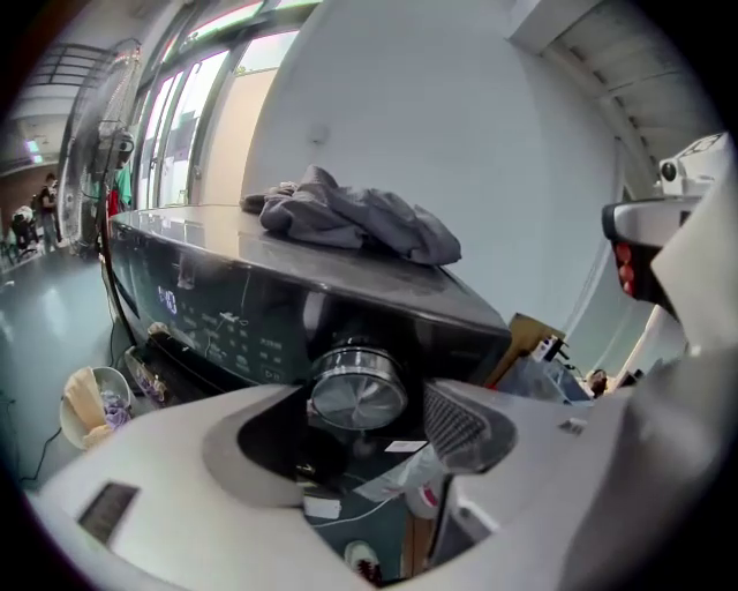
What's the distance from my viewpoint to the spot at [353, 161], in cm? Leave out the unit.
67.0
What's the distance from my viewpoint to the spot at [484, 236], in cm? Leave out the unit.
72.3
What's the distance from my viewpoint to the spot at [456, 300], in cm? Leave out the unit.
13.8
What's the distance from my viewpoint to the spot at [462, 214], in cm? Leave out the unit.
70.2
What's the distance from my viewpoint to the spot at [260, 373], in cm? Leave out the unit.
11.2
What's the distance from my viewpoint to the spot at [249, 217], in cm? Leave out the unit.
25.7
